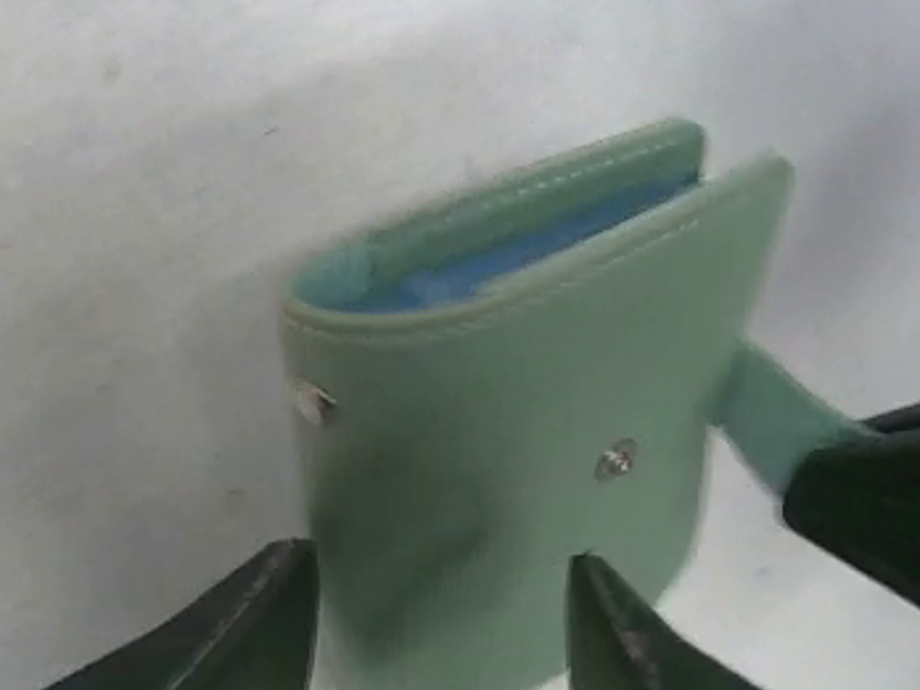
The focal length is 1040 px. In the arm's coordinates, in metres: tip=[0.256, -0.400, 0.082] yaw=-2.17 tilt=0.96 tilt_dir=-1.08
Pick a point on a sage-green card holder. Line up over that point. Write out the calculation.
Sage-green card holder: pixel (508, 355)
Spot straight below the gripper: (396, 560)
Error right in the picture ≈ 0.004 m
Error up in the picture ≈ 0.032 m
Picture right, in the arm's axes = (cos(yaw), sin(yaw)) = (cos(-2.17), sin(-2.17)) = (-0.564, -0.826)
Picture up, in the arm's axes = (-sin(yaw), cos(yaw)) = (0.826, -0.564)
Move = error right · picture right + error up · picture up = 0.004 · (-0.564, -0.826) + 0.032 · (0.826, -0.564) = (0.024, -0.021) m
Target = tip + move = (0.256, -0.400) + (0.024, -0.021) = (0.280, -0.421) m
Distance to move = √(0.024² + (-0.021)²) = 0.032 m
Lined up before the move (within 0.02 m)? 0.032 ≥ 0.02, so no
